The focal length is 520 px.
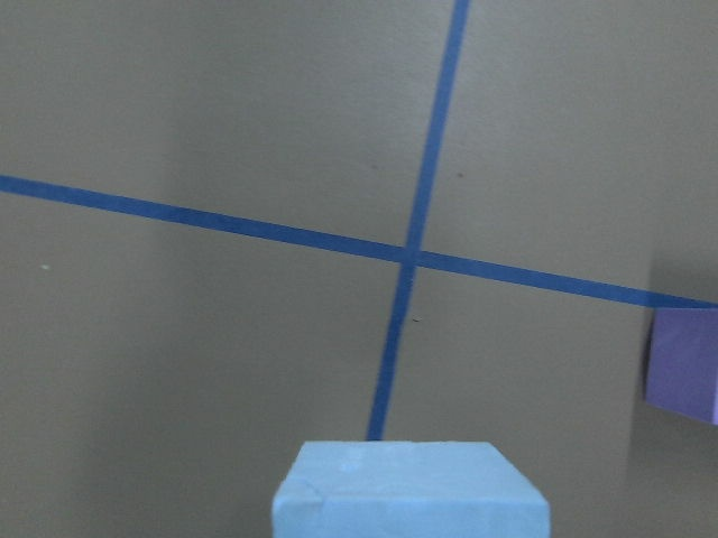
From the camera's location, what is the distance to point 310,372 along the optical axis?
0.310 m

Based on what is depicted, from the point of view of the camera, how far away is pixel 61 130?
0.313 m

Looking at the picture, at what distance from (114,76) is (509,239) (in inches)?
10.38

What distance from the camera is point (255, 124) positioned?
320 mm

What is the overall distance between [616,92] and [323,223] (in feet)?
0.683

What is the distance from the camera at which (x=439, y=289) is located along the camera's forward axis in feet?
1.043

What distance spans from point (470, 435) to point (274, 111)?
23.2 cm

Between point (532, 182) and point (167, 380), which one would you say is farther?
point (532, 182)

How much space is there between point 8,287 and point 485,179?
294mm

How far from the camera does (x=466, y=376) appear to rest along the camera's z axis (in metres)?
0.315

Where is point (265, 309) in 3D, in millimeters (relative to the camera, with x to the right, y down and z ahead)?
(-56, 26, 311)

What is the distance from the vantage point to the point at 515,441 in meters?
0.313

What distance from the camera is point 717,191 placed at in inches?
13.11

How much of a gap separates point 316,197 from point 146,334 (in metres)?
0.130

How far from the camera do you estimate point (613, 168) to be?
0.330 meters

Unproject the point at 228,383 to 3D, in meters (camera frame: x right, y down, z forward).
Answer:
(-0.078, 0.069, 0.306)

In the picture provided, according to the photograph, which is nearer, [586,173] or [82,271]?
[82,271]

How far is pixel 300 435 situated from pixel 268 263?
0.104 metres

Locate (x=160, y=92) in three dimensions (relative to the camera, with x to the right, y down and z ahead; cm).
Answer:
(-12.2, -10.8, 31.8)

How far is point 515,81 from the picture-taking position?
33.2 centimetres
